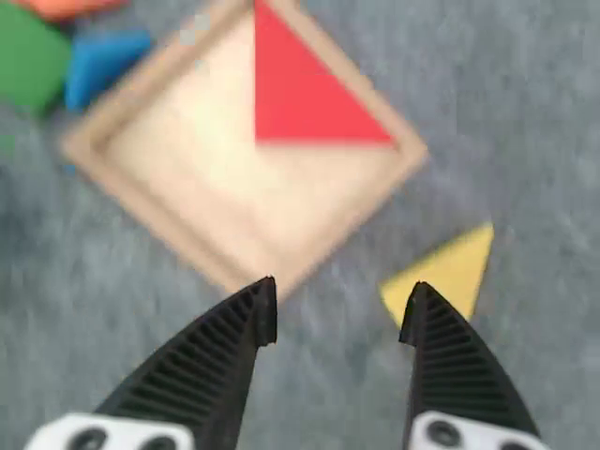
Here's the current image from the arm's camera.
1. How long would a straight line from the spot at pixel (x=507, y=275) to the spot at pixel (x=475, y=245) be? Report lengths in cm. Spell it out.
Three centimetres
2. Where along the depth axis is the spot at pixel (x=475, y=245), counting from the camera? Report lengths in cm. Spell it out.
Twenty-two centimetres
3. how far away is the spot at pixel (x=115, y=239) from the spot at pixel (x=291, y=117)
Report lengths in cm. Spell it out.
Ten centimetres
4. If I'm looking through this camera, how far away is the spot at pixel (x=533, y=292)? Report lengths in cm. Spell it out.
Twenty-three centimetres
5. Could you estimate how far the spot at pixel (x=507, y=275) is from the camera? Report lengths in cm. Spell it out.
Twenty-three centimetres
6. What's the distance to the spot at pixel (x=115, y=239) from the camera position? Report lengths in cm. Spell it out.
Twenty centimetres
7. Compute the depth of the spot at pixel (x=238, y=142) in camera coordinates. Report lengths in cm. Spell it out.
Twenty-one centimetres
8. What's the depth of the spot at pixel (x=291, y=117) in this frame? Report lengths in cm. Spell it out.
Twenty centimetres
